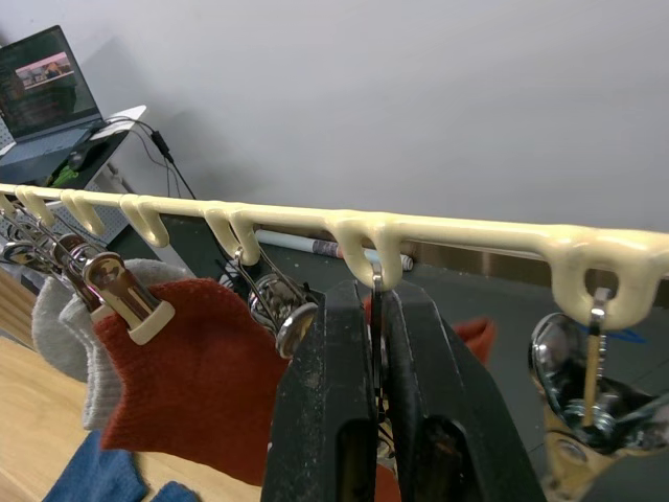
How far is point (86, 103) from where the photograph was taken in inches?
42.39

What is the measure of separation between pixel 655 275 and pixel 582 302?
0.012 m

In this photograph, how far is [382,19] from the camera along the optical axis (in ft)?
2.479

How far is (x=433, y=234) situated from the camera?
8.1cm

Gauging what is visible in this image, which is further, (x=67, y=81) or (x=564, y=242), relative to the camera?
(x=67, y=81)

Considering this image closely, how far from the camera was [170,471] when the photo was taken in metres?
0.338

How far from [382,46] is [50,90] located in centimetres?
90.0

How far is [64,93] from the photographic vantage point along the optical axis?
107.4cm

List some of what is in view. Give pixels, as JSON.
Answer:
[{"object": "clip", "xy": [377, 313]}]

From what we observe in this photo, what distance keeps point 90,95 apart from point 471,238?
49.85 inches

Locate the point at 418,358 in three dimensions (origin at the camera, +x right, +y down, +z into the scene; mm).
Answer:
(14, 18, 67)

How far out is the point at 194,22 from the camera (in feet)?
3.035

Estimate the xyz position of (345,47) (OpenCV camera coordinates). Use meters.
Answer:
(0.022, -0.407, 0.821)

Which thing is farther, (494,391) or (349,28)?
(349,28)

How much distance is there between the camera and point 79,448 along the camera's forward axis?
371 mm

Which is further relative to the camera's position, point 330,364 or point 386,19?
point 386,19

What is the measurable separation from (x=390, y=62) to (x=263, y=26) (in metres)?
0.286

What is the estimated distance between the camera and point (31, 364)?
497 millimetres
